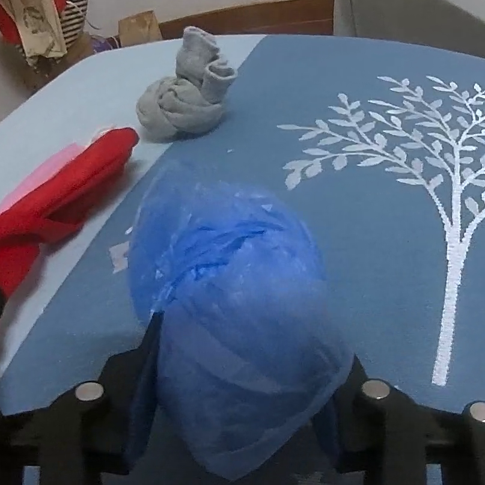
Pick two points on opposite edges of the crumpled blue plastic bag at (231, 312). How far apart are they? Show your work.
Actual span: about 4.7 cm
Edge pixels: (162, 336), (324, 281)
Span in pixels = sqrt((324 - 162)^2 + (336 - 281)^2) = 171 px
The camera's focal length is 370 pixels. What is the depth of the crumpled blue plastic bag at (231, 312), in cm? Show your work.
Distance = focal length * actual span / span in pixels = 370 * 4.7 / 171 = 10.2 cm
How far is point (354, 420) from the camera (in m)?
0.07
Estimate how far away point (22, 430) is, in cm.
6.4
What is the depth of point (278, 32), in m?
1.88
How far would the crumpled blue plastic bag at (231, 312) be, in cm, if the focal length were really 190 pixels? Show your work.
Distance = focal length * actual span / span in pixels = 190 * 4.7 / 171 = 5.2 cm
